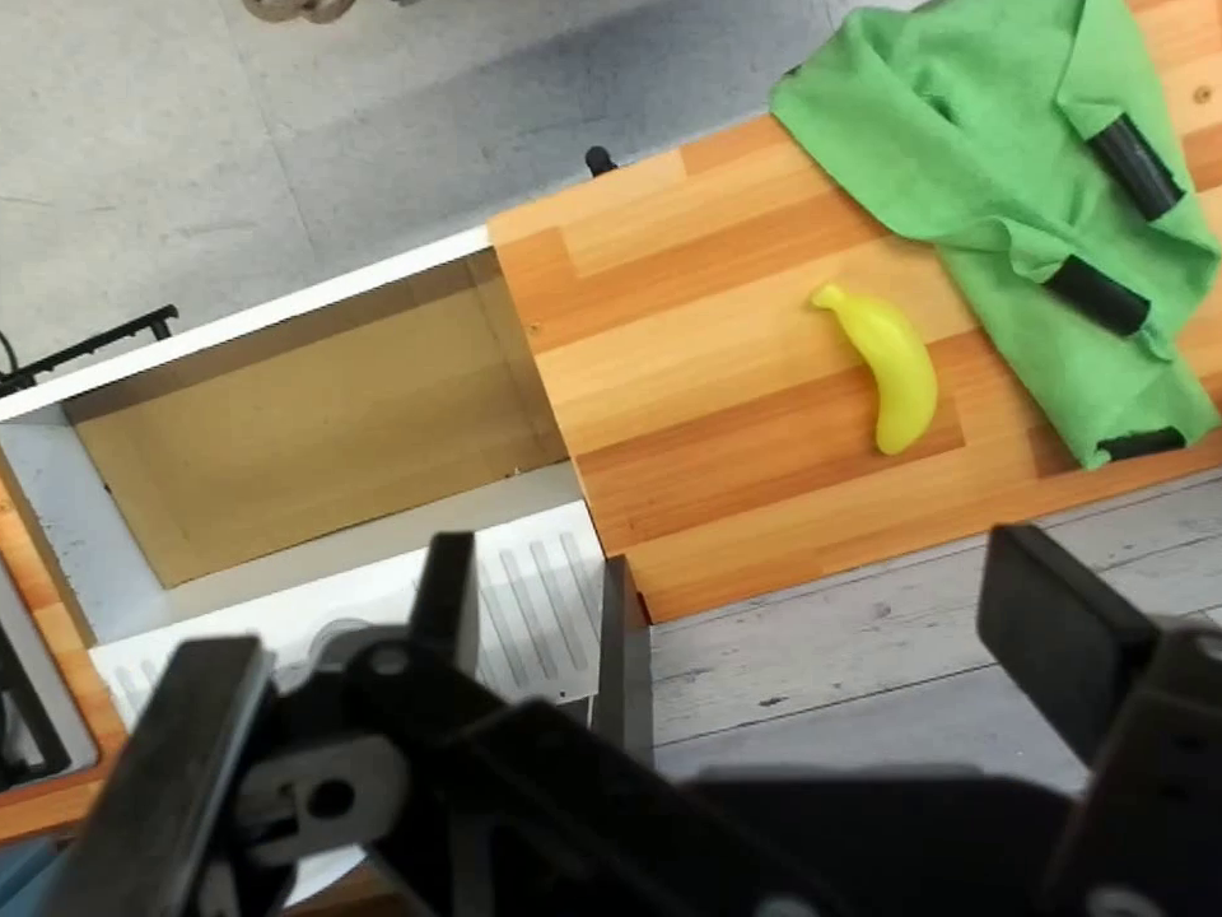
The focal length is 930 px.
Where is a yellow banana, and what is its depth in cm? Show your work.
Location: (898, 377)
Opposite edges: (852, 292), (920, 437)
Apparent size = √((920 - 852)² + (437 - 292)²) = 160 px
Real size ≈ 8.4 cm
Depth = focal length × real size / apparent size = 930 × 8.4 / 160 = 48.8 cm
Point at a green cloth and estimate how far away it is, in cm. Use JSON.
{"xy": [998, 180], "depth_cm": 42.7}
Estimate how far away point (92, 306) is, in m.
1.09
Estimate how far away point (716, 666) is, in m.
0.47
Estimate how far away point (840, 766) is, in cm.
37.2
